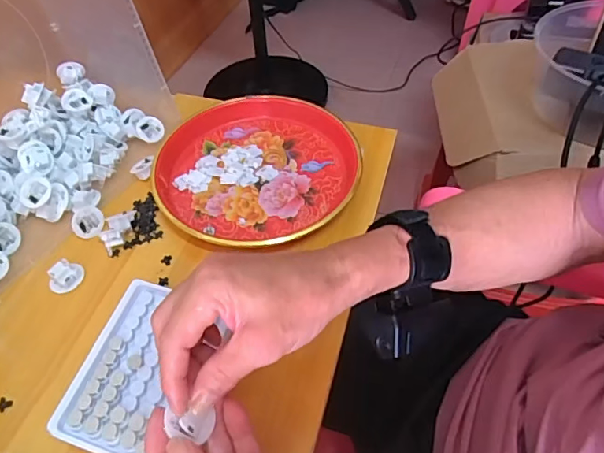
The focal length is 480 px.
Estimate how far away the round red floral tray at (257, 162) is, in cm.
53.9
